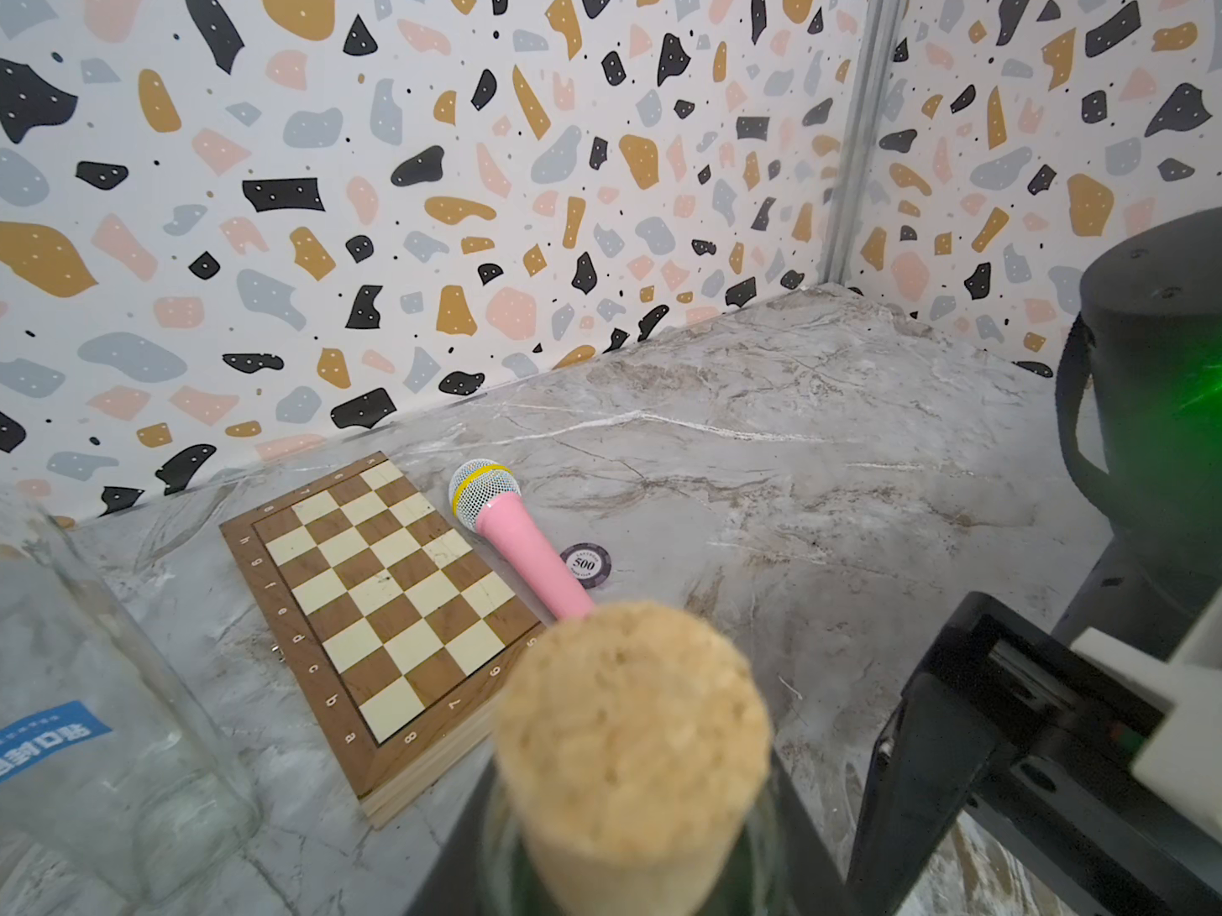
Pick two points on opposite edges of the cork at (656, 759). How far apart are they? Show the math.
Actual size ≈ 3.3 cm
Edge pixels: (495, 759), (768, 759)
Size in the image = 768 − 495 = 273 px
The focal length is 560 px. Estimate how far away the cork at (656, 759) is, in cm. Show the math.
Depth = focal length × actual size ÷ size in the image = 560 × 3.3 ÷ 273 = 6.8 cm
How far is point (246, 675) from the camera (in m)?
0.345
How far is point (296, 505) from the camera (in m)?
0.412
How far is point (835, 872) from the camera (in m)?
0.063
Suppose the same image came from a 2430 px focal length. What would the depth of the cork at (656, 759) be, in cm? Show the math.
Depth = focal length × actual size ÷ size in the image = 2430 × 3.3 ÷ 273 = 29.4 cm
